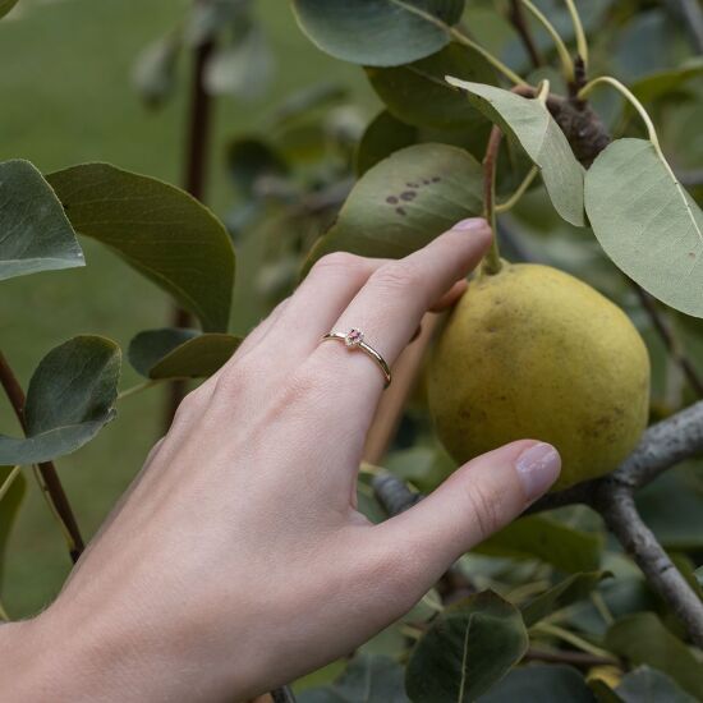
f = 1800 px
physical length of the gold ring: 2.0 cm.
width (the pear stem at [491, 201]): 0.4 cm.
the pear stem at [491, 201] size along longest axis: 4.7 cm.
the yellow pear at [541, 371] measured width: 6.7 cm.
